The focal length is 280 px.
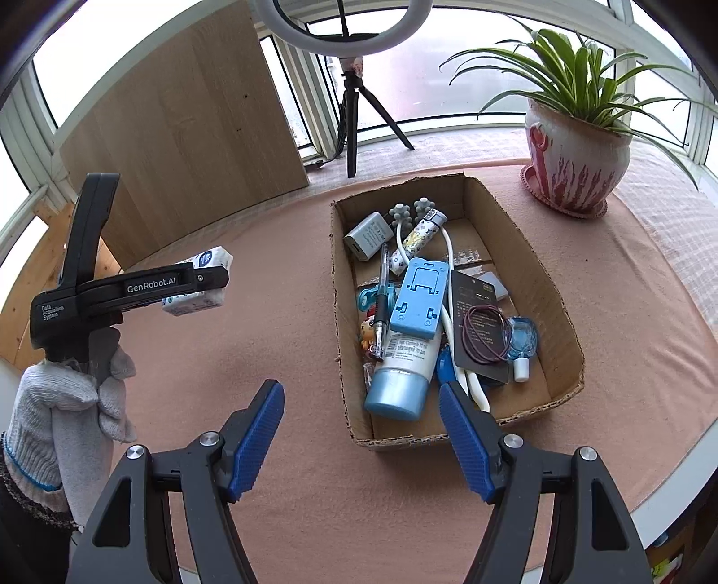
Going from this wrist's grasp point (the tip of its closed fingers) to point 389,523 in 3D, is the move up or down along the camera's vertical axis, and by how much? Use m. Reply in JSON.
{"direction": "down", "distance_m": 0.129}

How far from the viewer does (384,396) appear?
189mm

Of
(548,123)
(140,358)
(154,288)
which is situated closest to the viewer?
(154,288)

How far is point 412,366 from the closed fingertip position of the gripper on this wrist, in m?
0.078

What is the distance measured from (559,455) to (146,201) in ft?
2.289

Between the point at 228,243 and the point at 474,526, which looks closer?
the point at 474,526

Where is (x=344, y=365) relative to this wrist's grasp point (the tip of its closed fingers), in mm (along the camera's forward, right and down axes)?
(61, -12, 1)

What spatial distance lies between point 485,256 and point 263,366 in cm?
26.8

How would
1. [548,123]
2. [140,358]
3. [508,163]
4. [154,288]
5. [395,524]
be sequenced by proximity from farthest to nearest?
[508,163]
[140,358]
[548,123]
[395,524]
[154,288]

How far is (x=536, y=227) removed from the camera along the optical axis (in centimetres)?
29.4

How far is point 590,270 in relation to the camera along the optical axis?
242mm

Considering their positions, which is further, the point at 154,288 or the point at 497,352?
the point at 497,352

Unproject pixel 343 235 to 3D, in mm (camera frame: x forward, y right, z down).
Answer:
(304, -19, -87)

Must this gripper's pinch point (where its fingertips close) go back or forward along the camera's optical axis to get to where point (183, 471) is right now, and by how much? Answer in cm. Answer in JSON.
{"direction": "back", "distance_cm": 7.4}

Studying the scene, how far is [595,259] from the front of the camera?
248 millimetres

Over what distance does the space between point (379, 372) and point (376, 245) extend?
15.2cm

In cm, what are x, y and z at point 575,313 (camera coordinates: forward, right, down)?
(22.3, 22.3, 0.1)

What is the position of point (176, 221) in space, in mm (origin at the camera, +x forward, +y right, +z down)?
(476, -395, -195)

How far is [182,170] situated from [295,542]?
600 mm

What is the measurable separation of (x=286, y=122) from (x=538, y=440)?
547 mm

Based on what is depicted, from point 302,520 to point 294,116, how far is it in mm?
675

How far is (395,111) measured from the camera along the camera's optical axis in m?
0.497

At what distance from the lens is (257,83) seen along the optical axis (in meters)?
0.320

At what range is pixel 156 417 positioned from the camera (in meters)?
0.270

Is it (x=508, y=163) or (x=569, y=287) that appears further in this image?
(x=508, y=163)

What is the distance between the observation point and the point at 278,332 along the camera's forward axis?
0.298 metres

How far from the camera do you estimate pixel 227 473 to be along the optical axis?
6.2 cm
